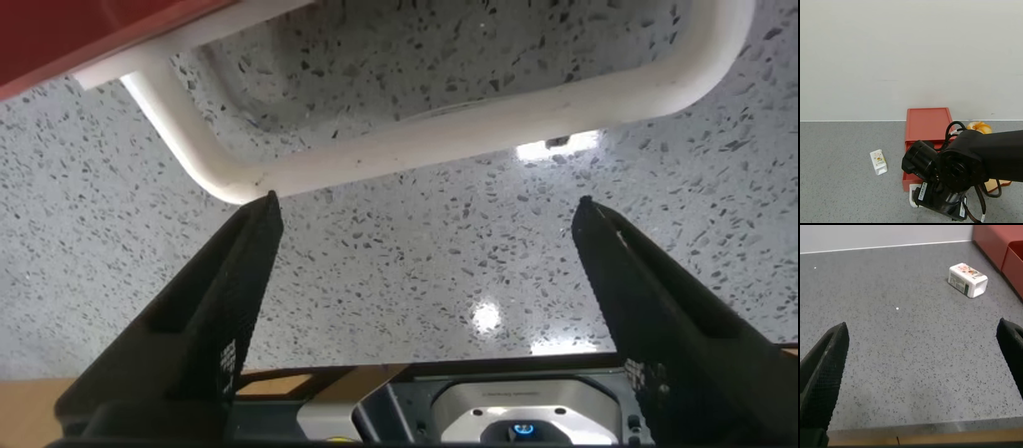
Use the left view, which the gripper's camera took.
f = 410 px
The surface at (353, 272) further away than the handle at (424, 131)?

yes

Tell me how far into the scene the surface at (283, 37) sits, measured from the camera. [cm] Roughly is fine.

Roughly 14 cm.

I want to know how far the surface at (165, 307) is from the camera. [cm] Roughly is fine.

Depth: 8 cm.

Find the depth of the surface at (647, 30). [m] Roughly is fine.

The surface at (647, 30) sits about 0.12 m away.

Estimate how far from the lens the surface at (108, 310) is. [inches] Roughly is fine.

It's roughly 10 in from the lens.

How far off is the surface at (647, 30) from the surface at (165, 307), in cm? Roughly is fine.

My estimate is 15 cm.

